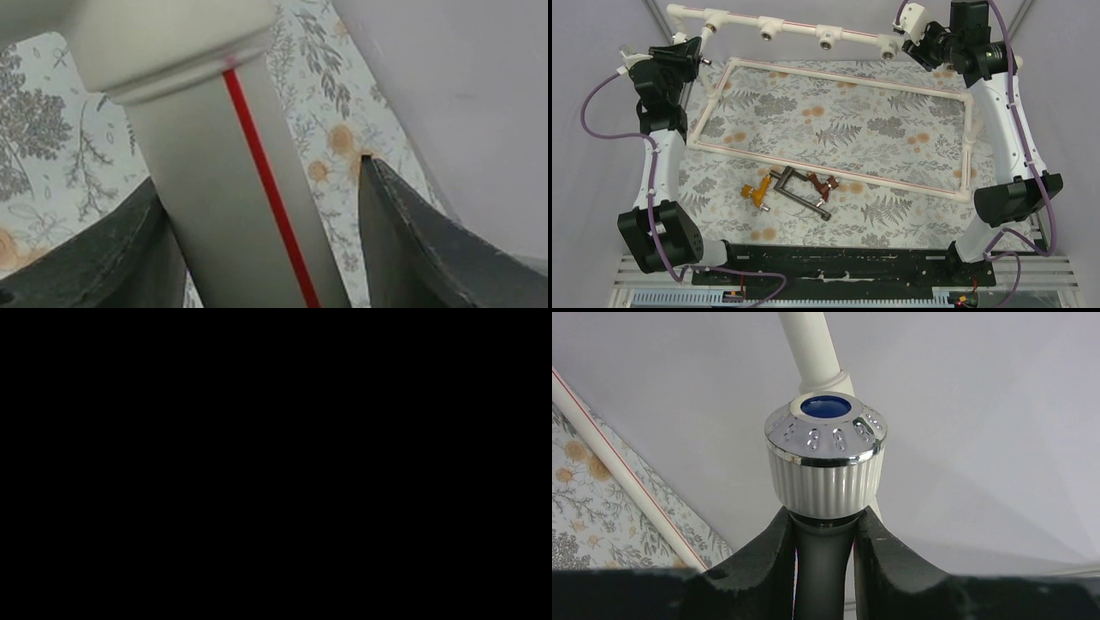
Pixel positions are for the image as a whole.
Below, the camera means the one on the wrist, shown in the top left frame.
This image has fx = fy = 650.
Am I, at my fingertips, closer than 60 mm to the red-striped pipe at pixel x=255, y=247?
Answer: Yes
